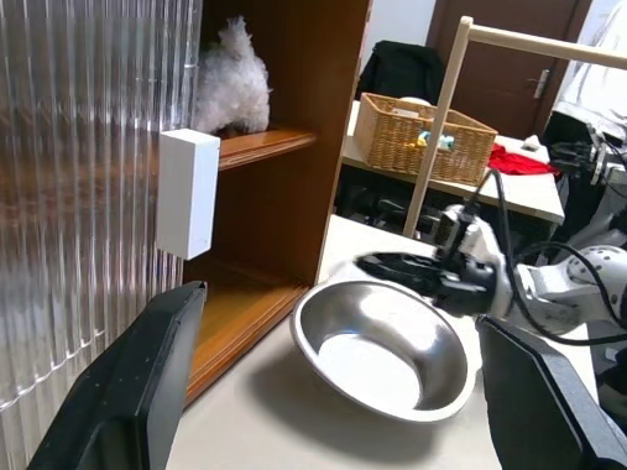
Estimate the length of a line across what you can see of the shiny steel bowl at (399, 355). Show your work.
Physical span ≈ 15.0 cm
Edges: (300, 301), (469, 394)
Apparent span = √((469 - 300)² + (394 - 301)²) = 193 px
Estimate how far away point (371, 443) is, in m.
0.340
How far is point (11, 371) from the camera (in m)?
0.173
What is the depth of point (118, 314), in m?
0.220
